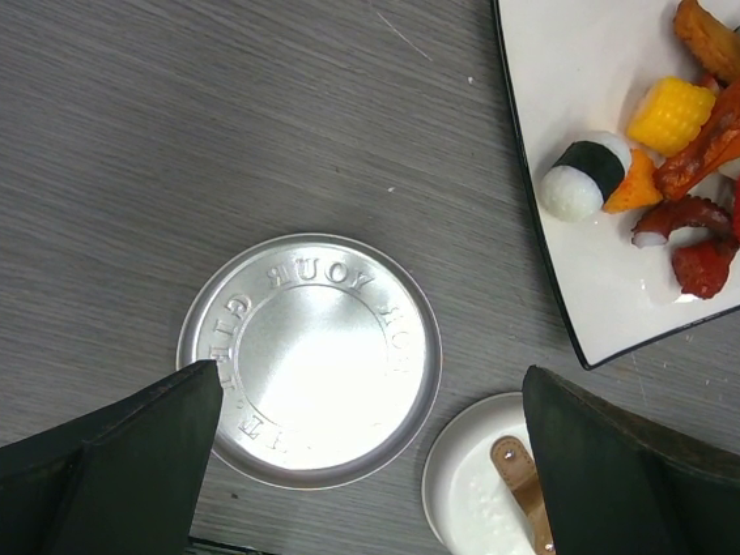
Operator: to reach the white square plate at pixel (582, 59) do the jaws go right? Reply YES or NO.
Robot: YES
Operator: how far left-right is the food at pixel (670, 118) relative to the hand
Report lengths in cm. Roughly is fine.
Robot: right 15 centimetres
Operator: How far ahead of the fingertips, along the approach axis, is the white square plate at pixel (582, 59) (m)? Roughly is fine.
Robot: 0.20 metres
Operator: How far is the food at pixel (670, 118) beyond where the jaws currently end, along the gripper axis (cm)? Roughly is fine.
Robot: 16 centimetres
